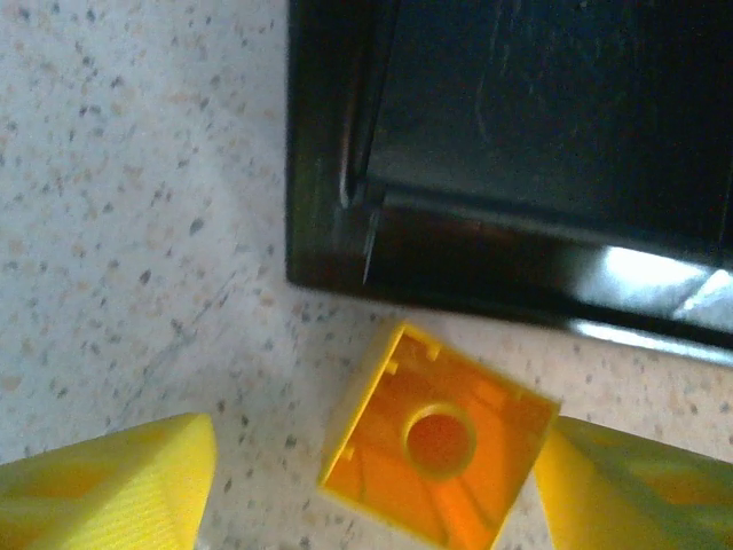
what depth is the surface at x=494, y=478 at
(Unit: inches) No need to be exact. 3 in
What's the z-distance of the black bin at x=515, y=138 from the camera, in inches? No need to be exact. 5 in
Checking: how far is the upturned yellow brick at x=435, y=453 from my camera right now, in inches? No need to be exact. 3 in
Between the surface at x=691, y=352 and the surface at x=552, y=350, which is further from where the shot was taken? the surface at x=552, y=350
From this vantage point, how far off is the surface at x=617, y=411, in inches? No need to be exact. 5 in
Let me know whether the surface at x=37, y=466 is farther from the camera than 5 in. no
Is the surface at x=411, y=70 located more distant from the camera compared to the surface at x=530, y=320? yes
